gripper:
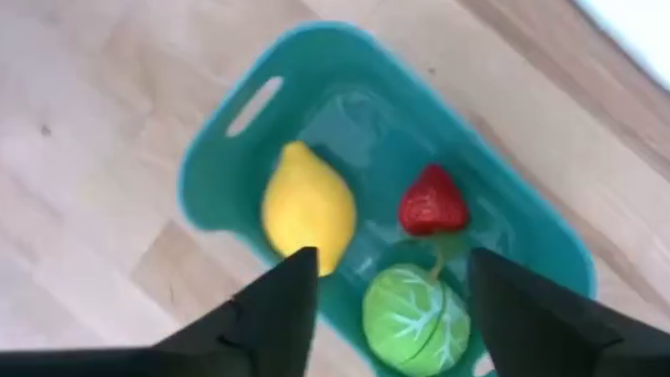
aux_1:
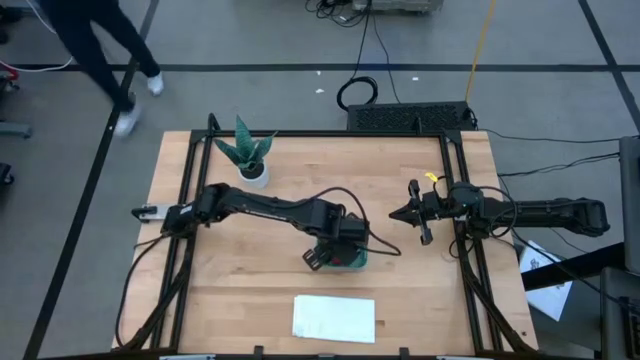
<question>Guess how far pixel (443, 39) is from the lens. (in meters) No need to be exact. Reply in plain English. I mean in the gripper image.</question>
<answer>In camera coordinates, pixel (443, 39) has a depth of 0.18 m.</answer>
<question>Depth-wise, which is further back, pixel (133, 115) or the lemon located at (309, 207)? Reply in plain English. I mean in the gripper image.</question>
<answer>Of pixel (133, 115) and the lemon located at (309, 207), the camera is farther from pixel (133, 115).</answer>
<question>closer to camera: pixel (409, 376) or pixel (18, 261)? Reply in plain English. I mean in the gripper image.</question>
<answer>In the depth comparison of pixel (409, 376) and pixel (18, 261), the closer one is pixel (409, 376).</answer>
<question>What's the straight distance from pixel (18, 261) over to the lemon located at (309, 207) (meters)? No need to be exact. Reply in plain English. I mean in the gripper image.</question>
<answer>The distance of pixel (18, 261) from the lemon located at (309, 207) is about 0.21 m.</answer>
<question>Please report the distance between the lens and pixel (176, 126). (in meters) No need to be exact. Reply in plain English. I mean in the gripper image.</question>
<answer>Pixel (176, 126) sits 0.22 m from the camera.</answer>
